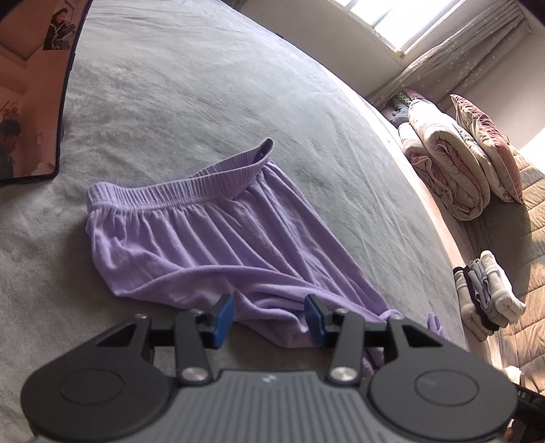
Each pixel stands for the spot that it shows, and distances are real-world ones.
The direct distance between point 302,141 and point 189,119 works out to twenty-one centimetres.
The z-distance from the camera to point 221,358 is sixteen centimetres.
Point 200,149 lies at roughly twenty-six centimetres from the camera.
